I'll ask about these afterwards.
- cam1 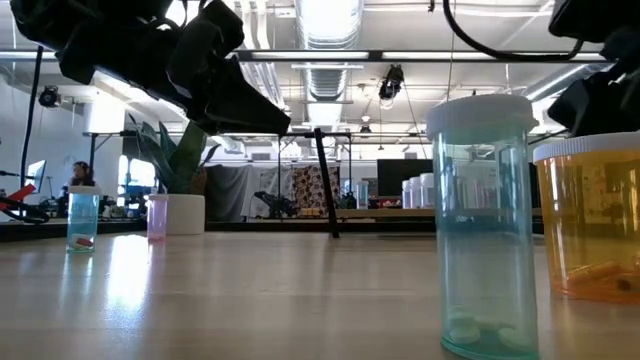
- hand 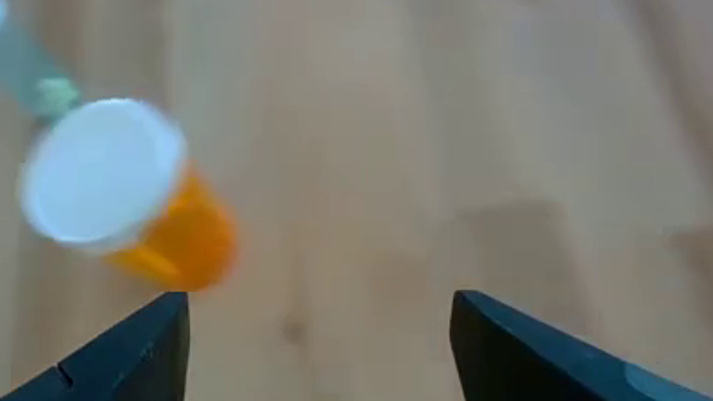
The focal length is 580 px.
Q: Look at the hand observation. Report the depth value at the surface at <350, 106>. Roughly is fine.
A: 225 millimeters
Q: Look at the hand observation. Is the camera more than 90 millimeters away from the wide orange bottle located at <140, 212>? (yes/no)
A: Yes
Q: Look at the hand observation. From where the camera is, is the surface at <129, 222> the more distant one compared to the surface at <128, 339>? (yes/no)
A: Yes
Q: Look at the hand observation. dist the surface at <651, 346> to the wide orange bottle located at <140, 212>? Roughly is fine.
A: 149 millimeters
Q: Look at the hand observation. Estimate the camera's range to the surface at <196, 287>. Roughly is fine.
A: 201 millimeters
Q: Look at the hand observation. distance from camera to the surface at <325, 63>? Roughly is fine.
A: 234 millimeters
